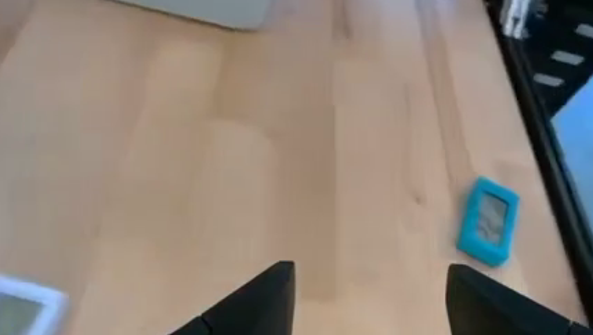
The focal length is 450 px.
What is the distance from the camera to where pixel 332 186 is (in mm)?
321

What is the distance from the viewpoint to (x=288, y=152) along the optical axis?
33.0cm

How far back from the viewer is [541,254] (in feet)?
1.066

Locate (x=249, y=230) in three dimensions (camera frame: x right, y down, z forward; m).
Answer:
(-0.030, 0.040, 0.286)

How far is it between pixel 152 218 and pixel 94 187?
0.133 ft

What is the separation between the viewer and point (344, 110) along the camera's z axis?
37.0cm

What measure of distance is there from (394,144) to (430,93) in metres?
0.082

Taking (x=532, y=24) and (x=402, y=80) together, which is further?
(x=532, y=24)

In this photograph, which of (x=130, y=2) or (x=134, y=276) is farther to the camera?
(x=130, y=2)

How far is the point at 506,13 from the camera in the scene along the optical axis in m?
0.495

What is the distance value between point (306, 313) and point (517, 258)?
17.0 cm

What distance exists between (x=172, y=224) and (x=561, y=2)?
1.875 feet

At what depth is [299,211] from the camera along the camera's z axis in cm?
30.2

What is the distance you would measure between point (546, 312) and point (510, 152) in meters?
0.345

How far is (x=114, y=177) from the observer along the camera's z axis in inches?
11.36

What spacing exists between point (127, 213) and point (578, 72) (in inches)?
25.54

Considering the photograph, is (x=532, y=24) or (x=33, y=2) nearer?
(x=33, y=2)

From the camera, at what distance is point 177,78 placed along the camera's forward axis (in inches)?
13.80

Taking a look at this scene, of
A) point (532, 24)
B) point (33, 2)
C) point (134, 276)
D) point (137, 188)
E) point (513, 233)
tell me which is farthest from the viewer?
point (532, 24)

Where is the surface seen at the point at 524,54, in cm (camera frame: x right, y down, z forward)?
(24.9, -12.3, 48.0)

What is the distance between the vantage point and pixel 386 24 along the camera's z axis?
1.494ft

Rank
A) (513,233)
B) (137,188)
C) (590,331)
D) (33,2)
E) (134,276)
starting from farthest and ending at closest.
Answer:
(33,2) > (513,233) > (137,188) > (134,276) > (590,331)

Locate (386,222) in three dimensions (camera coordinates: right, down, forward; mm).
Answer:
(64, 39, 312)
